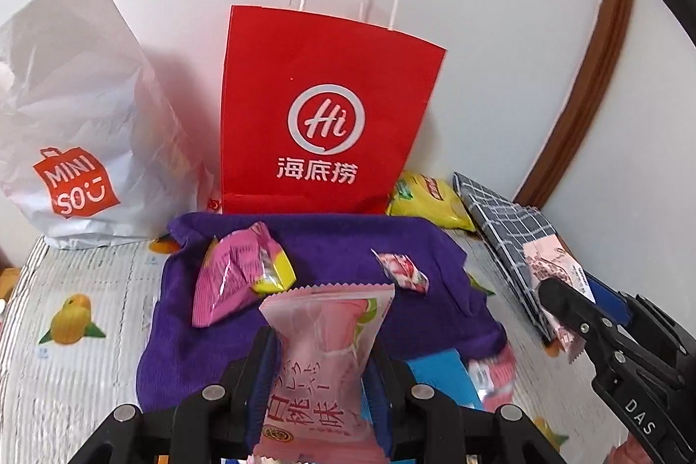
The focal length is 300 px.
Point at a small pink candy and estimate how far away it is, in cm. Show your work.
Pixel: (400, 271)
Edge pixels: (385, 252), (423, 294)
Size in pixels = sqrt((423 - 385)**2 + (294 - 252)**2) = 57 px
Physical size ~ 6.7 cm
Depth = focal length * physical size / size in pixels = 300 * 6.7 / 57 = 35.3 cm
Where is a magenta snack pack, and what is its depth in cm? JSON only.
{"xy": [229, 281], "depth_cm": 26.0}
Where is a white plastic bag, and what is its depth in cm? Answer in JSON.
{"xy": [72, 139], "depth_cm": 19.1}
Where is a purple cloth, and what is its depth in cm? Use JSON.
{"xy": [322, 261], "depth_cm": 36.2}
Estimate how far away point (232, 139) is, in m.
0.299
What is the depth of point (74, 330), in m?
0.231
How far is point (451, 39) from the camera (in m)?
0.330
